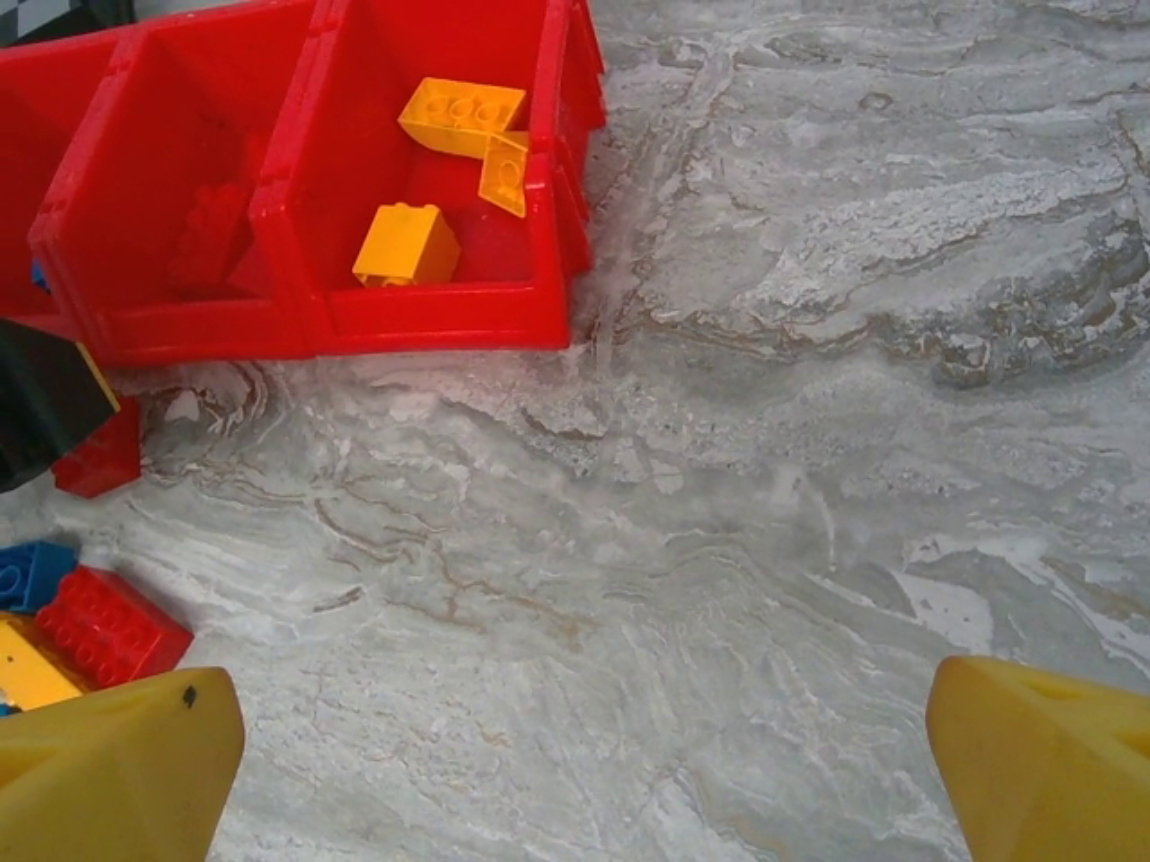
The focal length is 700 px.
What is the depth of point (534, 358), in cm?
32.1
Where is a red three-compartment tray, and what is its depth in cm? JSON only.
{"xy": [202, 162], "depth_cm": 39.2}
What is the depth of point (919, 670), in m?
0.235
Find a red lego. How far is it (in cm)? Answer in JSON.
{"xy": [101, 624], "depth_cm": 29.9}
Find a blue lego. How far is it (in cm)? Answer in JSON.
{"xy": [33, 566], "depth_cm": 31.8}
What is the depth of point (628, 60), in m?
0.378
